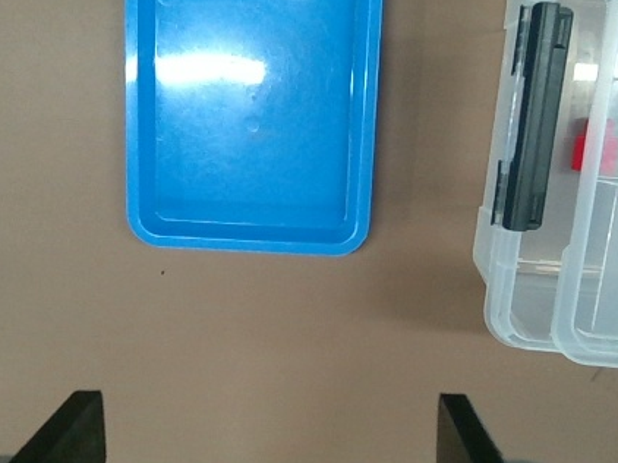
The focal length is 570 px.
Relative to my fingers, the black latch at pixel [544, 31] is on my right.
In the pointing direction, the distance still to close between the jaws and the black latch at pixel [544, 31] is 11 in.
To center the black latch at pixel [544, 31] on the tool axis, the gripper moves 8 in to the right and 7 in up.
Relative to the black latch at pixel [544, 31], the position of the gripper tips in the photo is lower.
